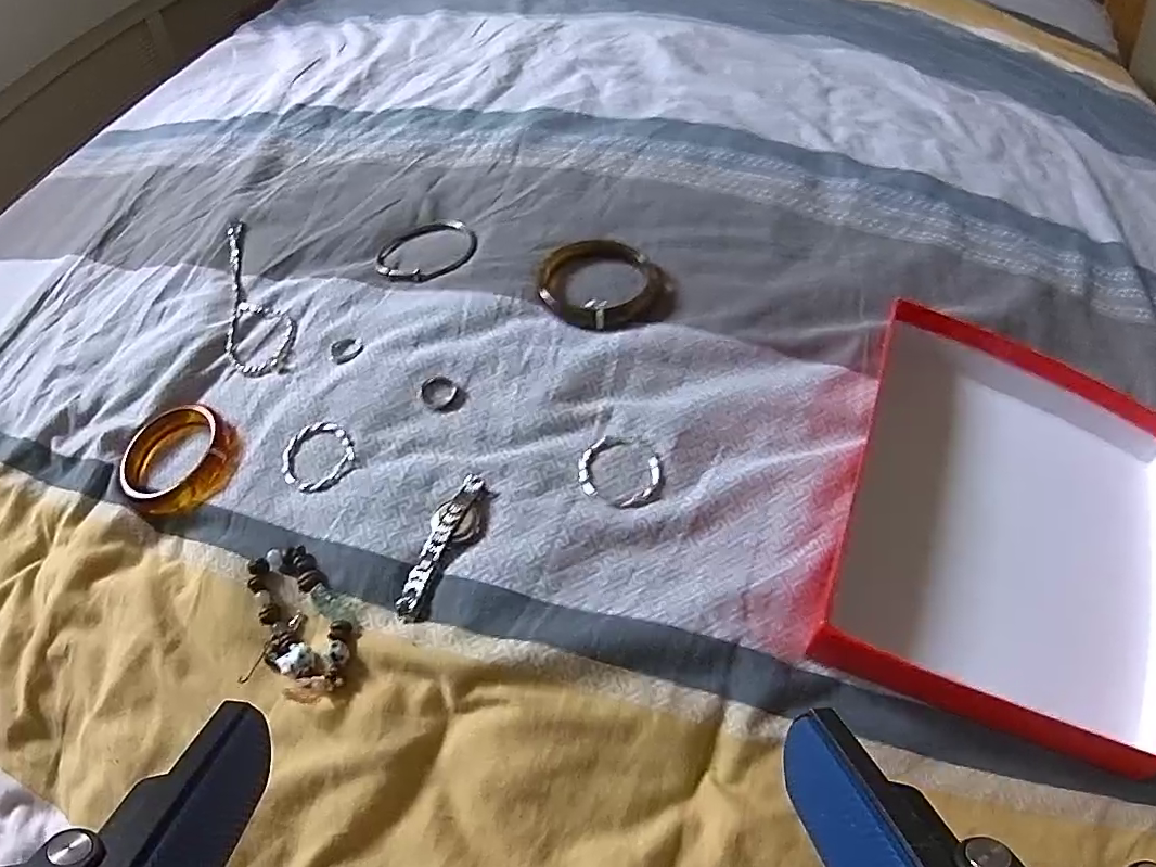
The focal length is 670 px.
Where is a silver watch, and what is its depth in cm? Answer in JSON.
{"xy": [444, 532], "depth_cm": 31.3}
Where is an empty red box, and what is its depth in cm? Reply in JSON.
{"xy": [1022, 528], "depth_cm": 27.9}
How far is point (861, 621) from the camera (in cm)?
27.2
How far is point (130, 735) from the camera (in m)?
0.269
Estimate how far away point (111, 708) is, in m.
0.276
